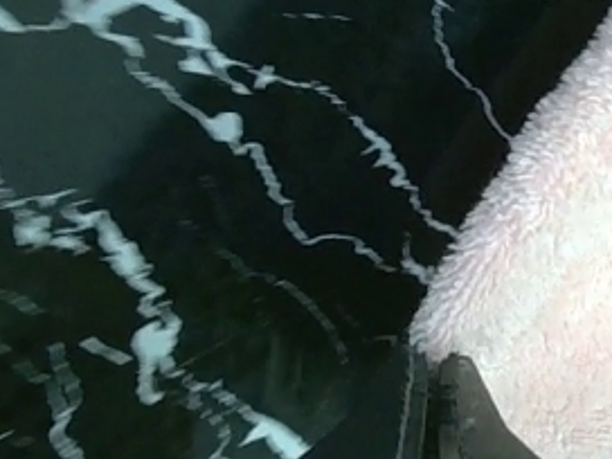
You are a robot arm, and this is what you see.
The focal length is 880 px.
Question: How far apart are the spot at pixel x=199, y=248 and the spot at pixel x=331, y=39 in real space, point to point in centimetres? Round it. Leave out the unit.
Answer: 6

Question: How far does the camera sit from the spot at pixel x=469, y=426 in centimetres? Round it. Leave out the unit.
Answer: 10

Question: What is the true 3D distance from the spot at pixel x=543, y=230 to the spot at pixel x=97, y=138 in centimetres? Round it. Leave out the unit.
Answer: 12

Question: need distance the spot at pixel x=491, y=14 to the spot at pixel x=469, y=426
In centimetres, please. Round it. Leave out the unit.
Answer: 13

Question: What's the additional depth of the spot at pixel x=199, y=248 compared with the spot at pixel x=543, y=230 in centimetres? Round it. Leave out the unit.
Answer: 8

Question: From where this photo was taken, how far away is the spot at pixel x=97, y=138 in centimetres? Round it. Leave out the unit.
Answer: 22

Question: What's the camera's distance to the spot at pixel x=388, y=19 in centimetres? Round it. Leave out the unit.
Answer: 20

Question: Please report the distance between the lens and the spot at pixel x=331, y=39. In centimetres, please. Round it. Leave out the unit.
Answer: 21

